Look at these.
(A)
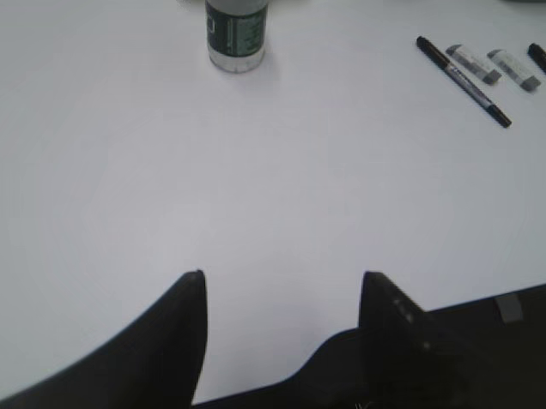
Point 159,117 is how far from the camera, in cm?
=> 40.4
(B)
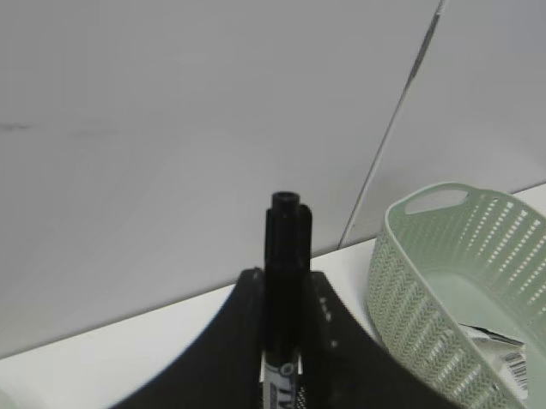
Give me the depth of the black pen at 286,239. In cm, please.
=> 10.9
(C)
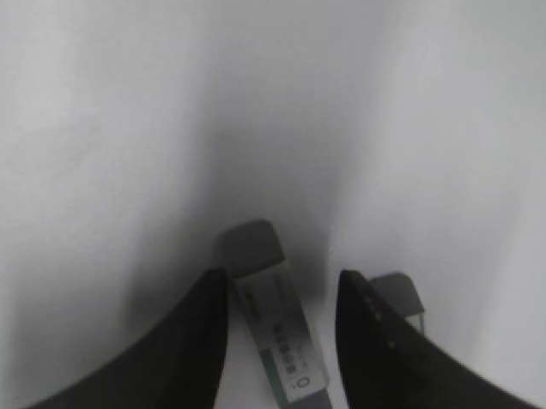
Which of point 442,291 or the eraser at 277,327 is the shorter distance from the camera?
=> eraser at 277,327
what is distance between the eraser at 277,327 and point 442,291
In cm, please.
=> 5.9
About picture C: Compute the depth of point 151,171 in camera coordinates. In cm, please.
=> 10.9
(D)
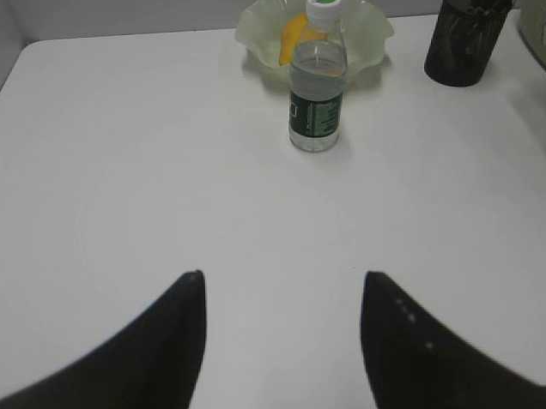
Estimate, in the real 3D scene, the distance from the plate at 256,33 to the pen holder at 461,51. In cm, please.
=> 27.4
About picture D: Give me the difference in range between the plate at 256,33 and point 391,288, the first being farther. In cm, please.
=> 49.1
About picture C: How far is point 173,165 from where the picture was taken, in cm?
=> 11.0
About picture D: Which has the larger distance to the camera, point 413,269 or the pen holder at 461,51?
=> pen holder at 461,51
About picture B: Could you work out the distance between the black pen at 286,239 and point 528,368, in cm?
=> 32.4
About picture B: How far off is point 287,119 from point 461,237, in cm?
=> 21.8
